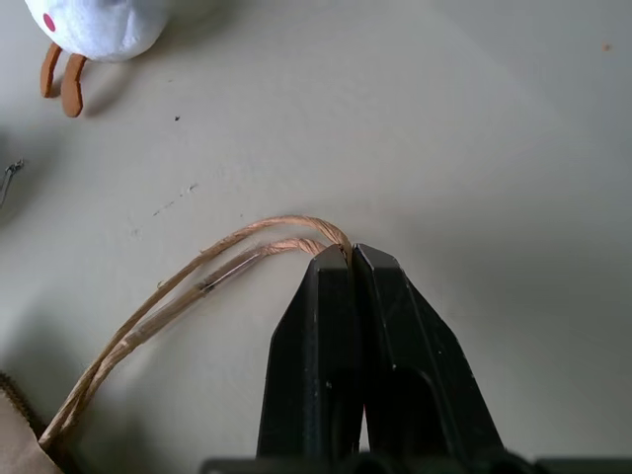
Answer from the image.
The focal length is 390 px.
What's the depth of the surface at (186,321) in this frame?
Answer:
12.1 cm
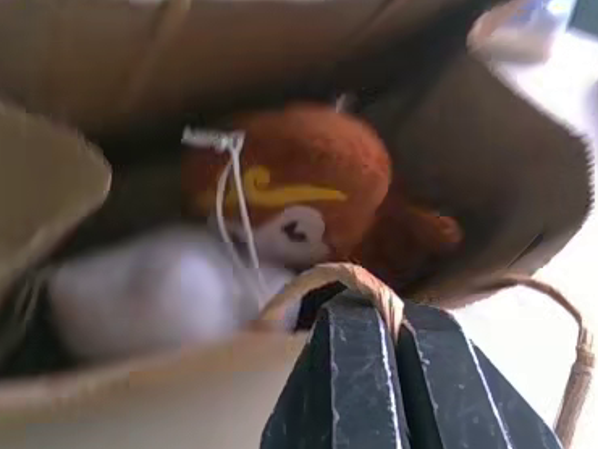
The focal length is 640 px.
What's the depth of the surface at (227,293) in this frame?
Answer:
22.4 cm
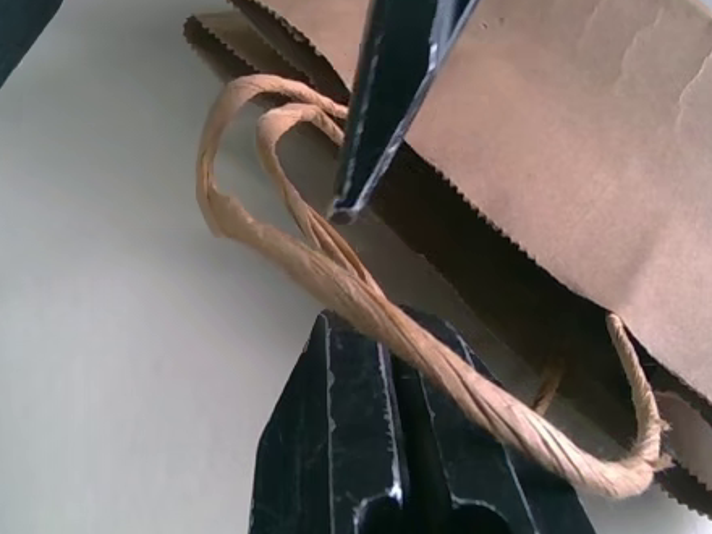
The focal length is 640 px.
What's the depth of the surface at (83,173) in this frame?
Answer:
16.2 cm
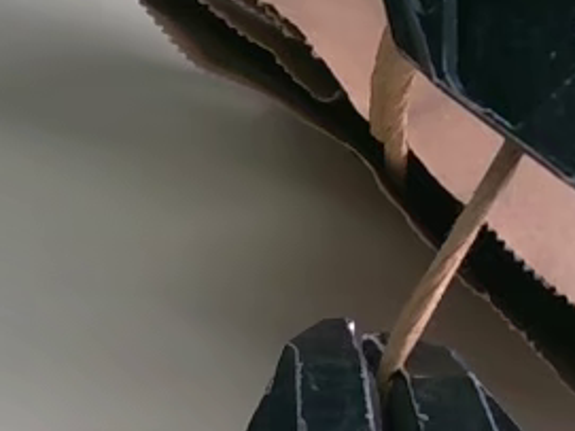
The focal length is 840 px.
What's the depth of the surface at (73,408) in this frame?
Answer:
15.5 cm
